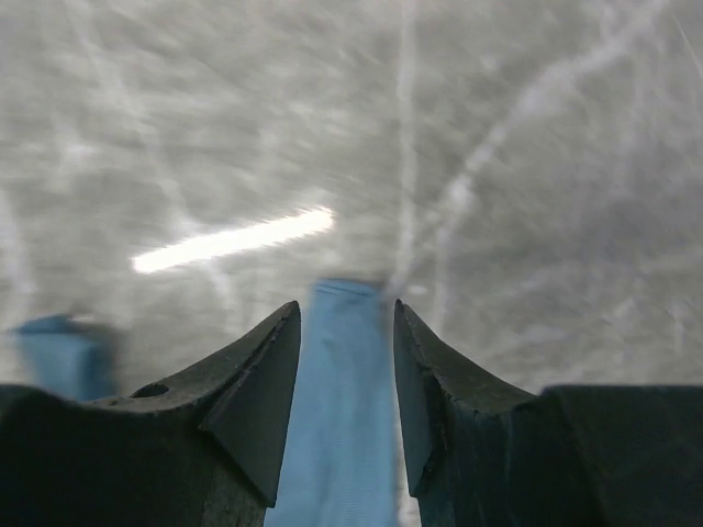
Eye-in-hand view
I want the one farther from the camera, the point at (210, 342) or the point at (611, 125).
point at (210, 342)

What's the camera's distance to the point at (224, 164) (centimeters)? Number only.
24

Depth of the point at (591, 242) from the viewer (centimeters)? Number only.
22

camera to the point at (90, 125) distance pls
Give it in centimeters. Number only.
25

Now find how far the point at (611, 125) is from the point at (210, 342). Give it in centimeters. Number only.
25

